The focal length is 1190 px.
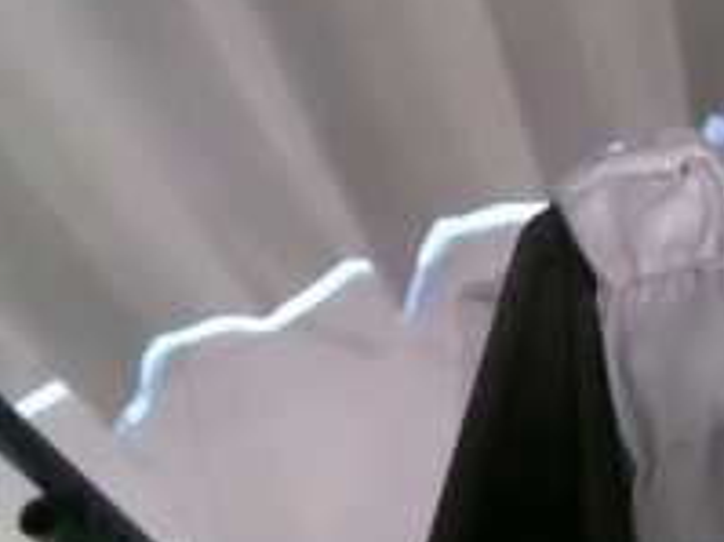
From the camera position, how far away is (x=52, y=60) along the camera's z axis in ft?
4.085

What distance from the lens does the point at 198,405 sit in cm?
160.0

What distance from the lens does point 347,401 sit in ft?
5.043

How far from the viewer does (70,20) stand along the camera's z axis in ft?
3.983

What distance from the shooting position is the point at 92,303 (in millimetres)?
1524

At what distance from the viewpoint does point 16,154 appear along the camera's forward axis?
1332 millimetres

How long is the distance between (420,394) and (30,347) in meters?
0.473

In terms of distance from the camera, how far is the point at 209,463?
5.056 ft

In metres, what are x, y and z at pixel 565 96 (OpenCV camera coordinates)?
(0.262, -0.221, 1.483)

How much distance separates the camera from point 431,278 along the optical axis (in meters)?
1.608

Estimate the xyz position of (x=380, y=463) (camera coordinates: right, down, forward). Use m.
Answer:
(0.028, 0.239, 1.473)

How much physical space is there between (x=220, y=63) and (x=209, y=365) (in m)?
0.487

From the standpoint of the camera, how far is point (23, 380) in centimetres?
155.6

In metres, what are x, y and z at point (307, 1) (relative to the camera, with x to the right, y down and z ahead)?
(-0.053, -0.284, 1.266)
